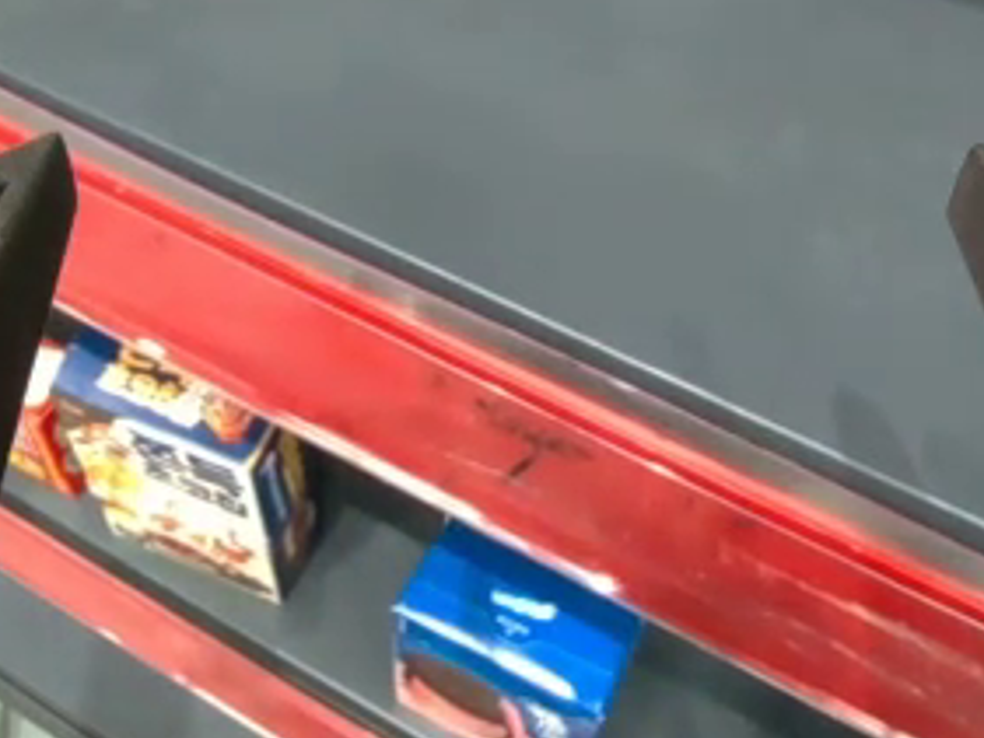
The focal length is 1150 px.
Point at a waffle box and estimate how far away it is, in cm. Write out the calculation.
Position in the image: (190, 470)
Opposite edges: (60, 401), (309, 543)
Size in pixels = √((309 − 60)² + (543 − 401)²) = 287 px
Real size ≈ 14.1 cm
Distance from the camera = focal length × real size / size in pixels = 1150 × 14.1 / 287 = 56.5 cm
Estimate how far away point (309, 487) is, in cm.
56.3
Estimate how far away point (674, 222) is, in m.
0.271
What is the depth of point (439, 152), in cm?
27.9
